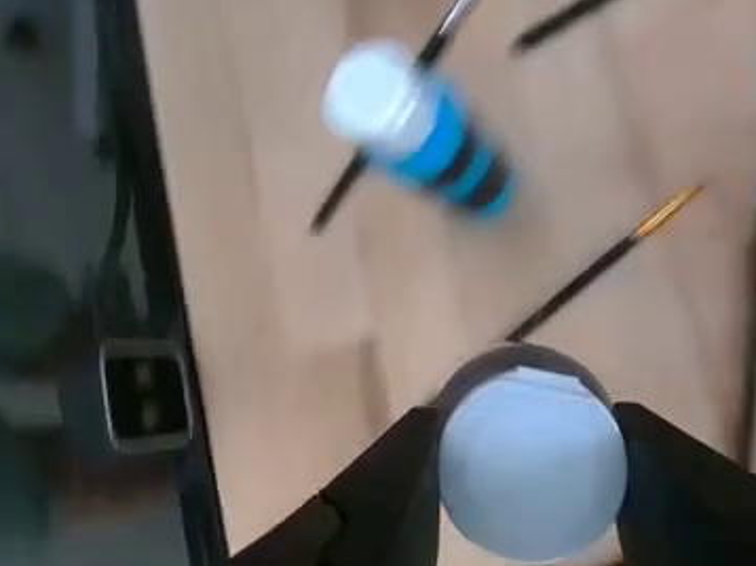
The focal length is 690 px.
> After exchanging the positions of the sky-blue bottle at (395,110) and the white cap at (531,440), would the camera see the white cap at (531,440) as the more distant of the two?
yes
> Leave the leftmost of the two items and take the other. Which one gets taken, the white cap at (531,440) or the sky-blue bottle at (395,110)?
the white cap
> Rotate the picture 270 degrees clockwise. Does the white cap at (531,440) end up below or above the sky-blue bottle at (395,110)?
above
